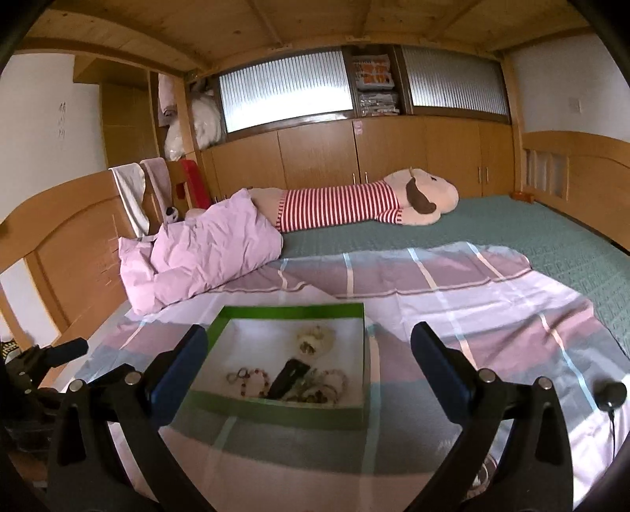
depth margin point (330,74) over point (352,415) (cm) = 78.1
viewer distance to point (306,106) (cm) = 110.7
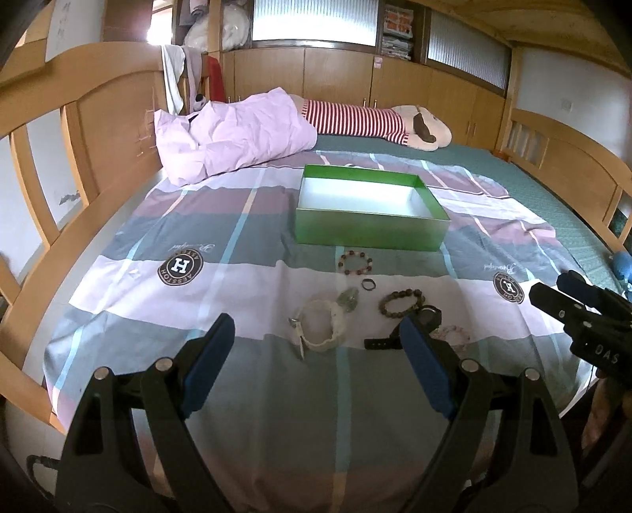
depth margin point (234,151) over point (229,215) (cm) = 13.9
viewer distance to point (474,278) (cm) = 37.0
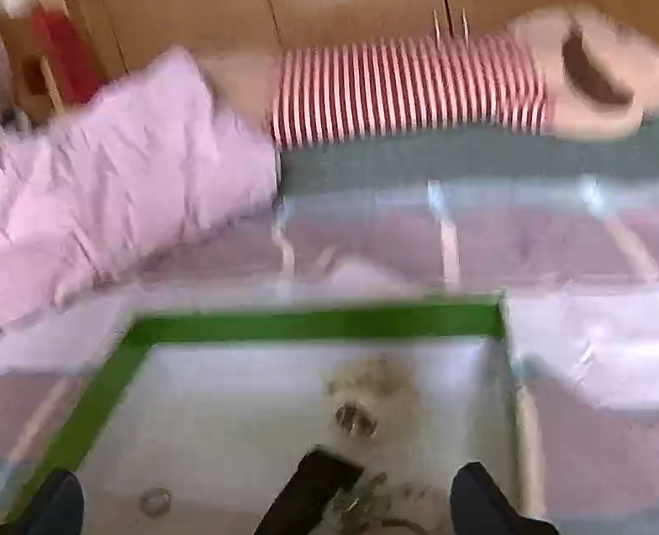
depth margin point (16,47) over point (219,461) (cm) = 50.3
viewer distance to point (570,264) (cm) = 46.7
